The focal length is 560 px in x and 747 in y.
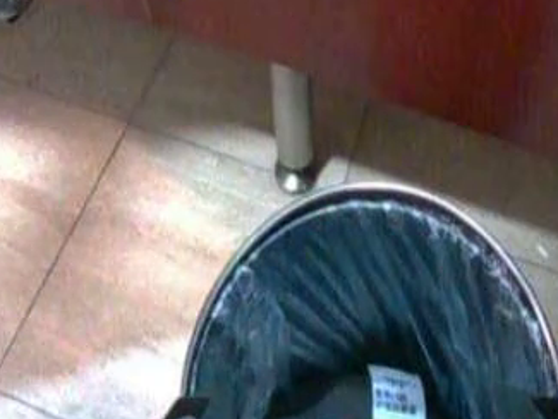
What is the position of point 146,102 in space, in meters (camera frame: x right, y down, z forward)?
(-0.220, -0.135, 0.974)

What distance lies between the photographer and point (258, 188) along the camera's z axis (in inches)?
34.48

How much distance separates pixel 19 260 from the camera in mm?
861

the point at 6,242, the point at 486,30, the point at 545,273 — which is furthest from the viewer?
the point at 6,242

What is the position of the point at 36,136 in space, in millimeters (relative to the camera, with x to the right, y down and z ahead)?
(-395, -89, 965)

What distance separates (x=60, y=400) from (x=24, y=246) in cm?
20.4

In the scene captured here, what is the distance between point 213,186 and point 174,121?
127 mm

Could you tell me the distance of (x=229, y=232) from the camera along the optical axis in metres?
0.847

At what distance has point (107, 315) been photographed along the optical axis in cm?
81.6

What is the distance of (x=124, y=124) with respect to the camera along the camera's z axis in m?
0.956

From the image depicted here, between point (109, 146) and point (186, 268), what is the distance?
0.227m

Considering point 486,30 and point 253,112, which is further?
point 253,112

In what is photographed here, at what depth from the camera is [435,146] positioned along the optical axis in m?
0.739

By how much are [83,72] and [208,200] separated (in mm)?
314

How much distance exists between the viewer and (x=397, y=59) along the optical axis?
48.3 cm

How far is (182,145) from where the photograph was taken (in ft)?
3.021

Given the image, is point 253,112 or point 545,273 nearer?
point 545,273

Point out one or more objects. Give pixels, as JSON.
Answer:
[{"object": "metal cabinet leg", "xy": [289, 127]}, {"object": "trash bin", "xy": [376, 313]}]
